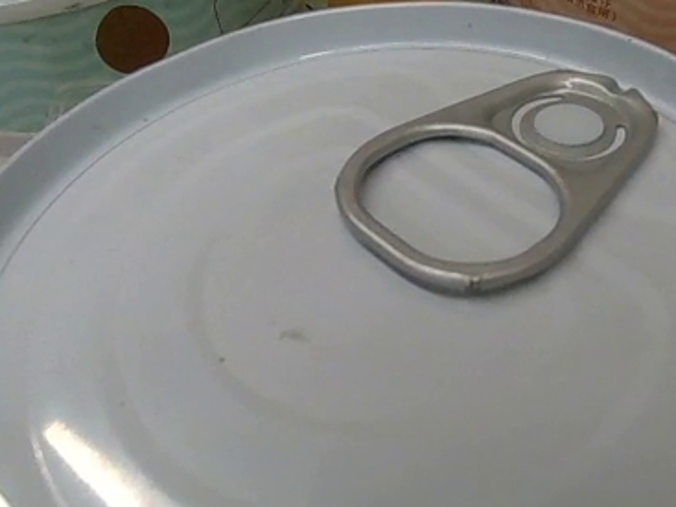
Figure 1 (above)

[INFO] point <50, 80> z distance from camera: 10.1 cm
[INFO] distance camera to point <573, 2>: 11.8 cm
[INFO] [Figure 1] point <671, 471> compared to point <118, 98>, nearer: Point <671, 471>
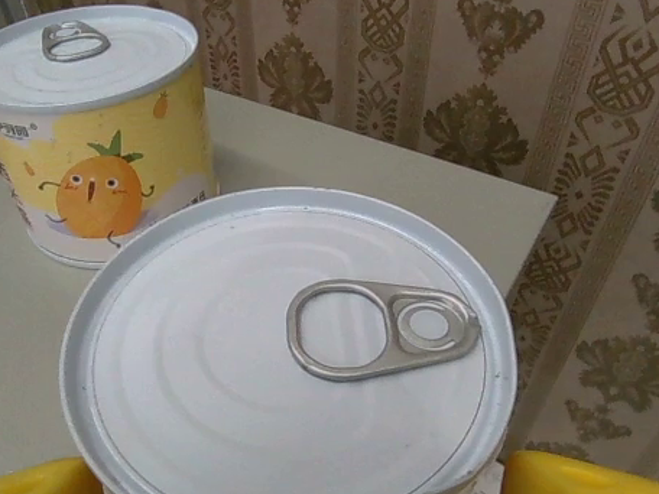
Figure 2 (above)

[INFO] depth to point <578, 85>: 31.2 cm
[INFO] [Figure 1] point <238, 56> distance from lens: 9.1 cm
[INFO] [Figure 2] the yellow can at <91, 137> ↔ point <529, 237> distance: 15.1 cm
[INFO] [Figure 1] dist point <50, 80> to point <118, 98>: 2.0 cm
